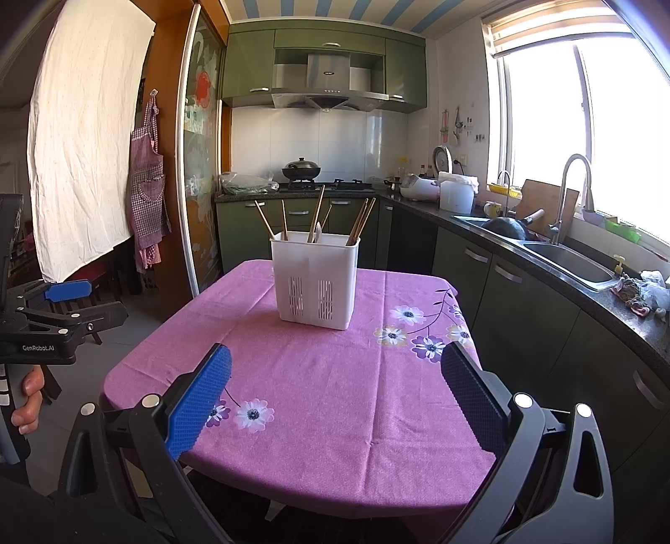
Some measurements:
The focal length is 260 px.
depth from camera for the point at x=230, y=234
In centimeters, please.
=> 189.3cm
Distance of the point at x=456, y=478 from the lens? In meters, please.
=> 0.190m
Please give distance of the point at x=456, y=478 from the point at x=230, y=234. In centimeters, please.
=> 201.4cm
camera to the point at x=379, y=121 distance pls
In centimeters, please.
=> 218.6cm
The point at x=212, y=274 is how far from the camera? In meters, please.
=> 1.802m
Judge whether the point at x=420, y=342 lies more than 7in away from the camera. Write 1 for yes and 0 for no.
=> 1
